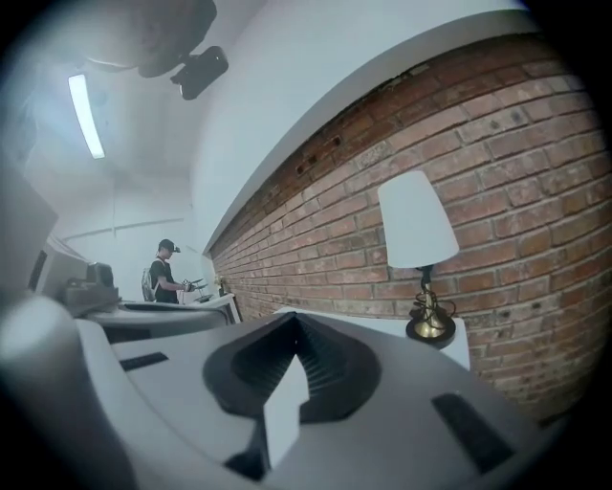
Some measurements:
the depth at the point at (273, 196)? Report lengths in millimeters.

715 millimeters

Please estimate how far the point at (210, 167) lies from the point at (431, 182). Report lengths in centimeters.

141.2 centimeters

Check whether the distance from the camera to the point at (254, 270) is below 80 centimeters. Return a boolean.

False

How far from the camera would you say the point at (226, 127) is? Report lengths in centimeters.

71.7 centimeters

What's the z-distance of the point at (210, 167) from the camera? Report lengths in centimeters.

101.5 centimeters

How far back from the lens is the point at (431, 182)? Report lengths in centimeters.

27.7 centimeters

